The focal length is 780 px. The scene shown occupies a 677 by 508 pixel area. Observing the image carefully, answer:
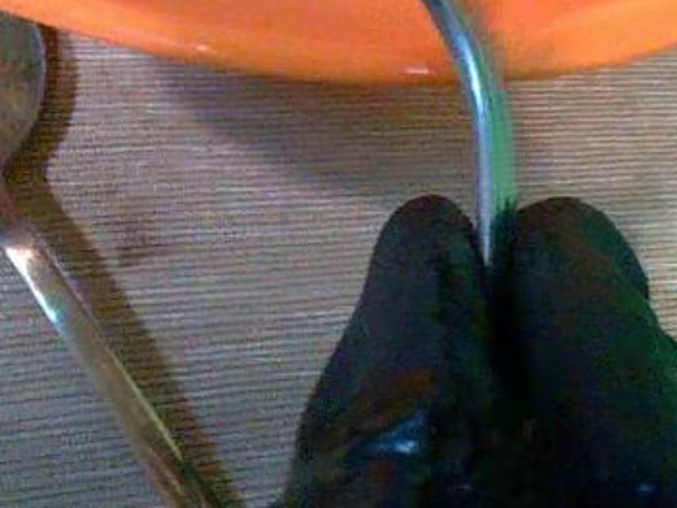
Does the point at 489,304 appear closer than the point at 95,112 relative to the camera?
Yes

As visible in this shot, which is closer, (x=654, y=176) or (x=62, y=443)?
(x=62, y=443)

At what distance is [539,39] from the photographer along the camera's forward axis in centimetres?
9.8

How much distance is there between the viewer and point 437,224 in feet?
0.279

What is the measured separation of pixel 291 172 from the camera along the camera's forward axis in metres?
0.145

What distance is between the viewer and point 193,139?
0.145 m

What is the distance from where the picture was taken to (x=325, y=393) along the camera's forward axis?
0.072 metres

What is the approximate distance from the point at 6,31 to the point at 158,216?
0.142 ft

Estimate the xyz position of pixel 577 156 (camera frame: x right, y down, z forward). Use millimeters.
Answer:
(48, -19, 152)

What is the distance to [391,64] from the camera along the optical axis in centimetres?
9.9

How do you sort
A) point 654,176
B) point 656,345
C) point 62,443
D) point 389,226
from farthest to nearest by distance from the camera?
point 654,176 → point 62,443 → point 389,226 → point 656,345

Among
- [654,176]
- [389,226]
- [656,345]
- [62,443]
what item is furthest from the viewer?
[654,176]

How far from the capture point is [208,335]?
5.35 inches

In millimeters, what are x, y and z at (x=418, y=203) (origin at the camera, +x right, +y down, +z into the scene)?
(9, -6, 92)

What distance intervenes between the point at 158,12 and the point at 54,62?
0.056 meters

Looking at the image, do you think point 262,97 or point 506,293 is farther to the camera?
point 262,97

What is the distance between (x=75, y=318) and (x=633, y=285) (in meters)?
0.092

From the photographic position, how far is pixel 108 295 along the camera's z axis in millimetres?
136

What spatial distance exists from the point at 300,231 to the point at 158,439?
0.134 ft

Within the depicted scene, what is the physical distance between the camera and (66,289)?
0.441ft

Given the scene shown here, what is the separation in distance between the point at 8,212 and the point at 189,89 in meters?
0.037

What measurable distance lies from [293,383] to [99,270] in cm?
3.7

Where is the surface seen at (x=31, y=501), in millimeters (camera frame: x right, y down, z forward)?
(-45, 36, 127)
